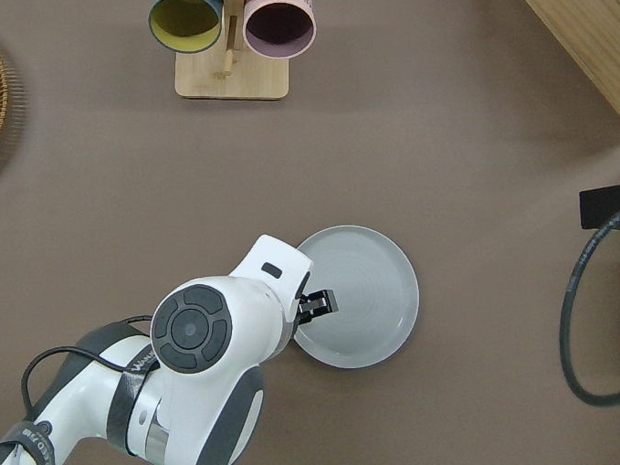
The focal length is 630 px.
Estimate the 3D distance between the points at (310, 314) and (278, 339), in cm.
16.0
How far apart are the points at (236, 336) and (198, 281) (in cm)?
5.5
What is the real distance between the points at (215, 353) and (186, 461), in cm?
10.3
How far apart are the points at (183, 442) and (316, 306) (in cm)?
25.4
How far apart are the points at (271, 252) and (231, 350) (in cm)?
16.3
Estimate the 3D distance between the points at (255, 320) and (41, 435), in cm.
19.2
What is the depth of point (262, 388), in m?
0.57
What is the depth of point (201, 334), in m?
0.51
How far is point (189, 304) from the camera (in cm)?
51.6
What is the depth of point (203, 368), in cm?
49.9
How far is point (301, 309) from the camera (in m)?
0.73
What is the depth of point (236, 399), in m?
0.53
